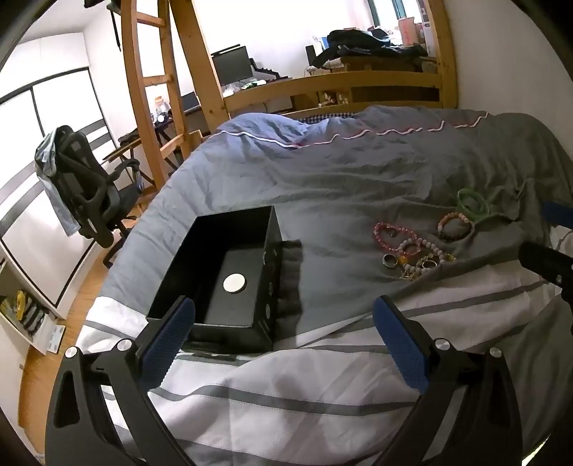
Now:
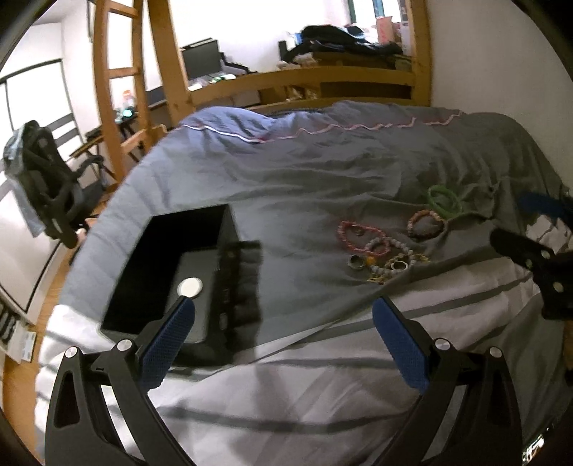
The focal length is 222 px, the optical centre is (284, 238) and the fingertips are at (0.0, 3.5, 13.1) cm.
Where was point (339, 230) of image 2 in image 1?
[375, 231]
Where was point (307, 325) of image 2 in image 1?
[344, 316]
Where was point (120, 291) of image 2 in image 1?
[166, 285]
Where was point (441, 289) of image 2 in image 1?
[467, 287]
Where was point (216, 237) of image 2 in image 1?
[264, 236]
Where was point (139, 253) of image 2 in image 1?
[184, 250]
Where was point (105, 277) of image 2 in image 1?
[151, 272]
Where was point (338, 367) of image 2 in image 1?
[371, 353]
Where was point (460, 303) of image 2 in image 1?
[484, 300]
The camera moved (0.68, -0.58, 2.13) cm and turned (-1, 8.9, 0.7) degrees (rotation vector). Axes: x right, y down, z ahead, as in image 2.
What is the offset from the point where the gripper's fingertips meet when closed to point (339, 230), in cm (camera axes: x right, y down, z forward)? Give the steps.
Match in image 1: (375, 231)
Lens distortion: small
Without the rotation = (375, 231) rotated by (1, -8.9, -0.7) degrees = (337, 227)
Parallax in y = 227 − 230 = -3 px, too small to triangulate
Depth by eye ≈ 28.5 cm
Right of the camera ≈ 7.2 cm
Down from the camera ≈ -1.1 cm
Offset = (right, down, depth) − fingertips = (7.2, -1.1, 28.5) − (0.0, 3.5, 13.1) = (7.2, -4.6, 15.4) cm
Between the fingers? no
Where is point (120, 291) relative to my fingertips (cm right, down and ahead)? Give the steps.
Match in image 1: (166, 285)
Lens distortion: too large to triangulate
Depth by eye ≈ 18.0 cm
Right of the camera ≈ -17.1 cm
Down from the camera ≈ 5.5 cm
Offset = (right, down, depth) − fingertips = (-17.1, 5.5, 18.0) − (0.0, 3.5, 13.1) = (-17.1, 2.0, 4.9) cm
Between the fingers? no
